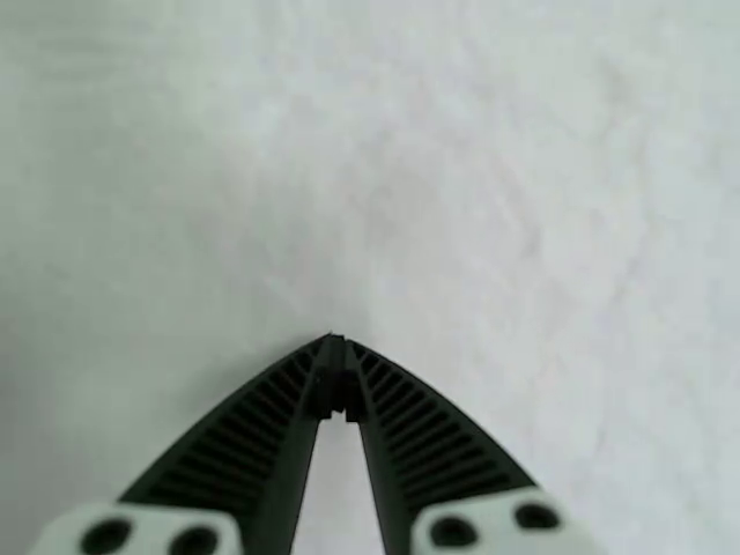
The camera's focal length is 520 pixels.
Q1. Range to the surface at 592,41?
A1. Approximately 4.5 in

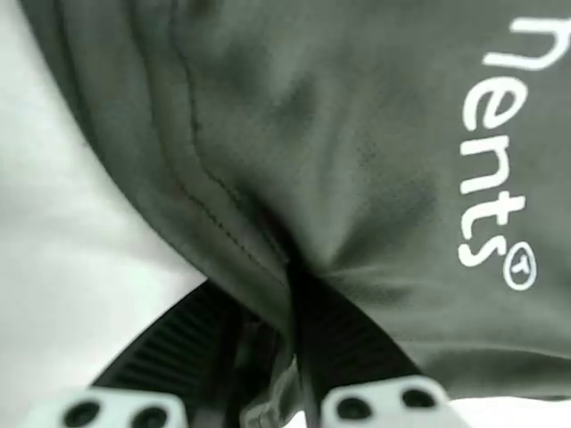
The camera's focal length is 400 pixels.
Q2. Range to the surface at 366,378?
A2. Approximately 3.2 in

